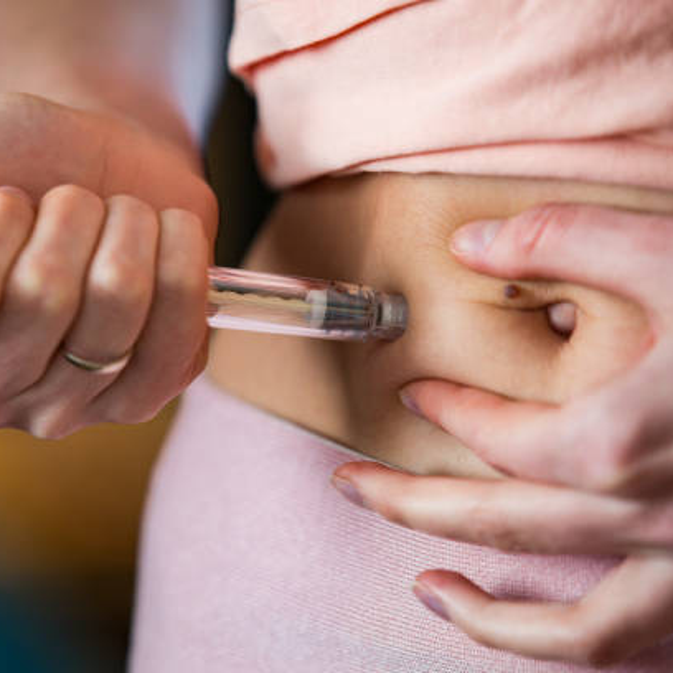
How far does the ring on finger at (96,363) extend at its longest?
Looks like 1.7 centimeters.
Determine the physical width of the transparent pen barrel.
It's about 1.7 centimeters across.
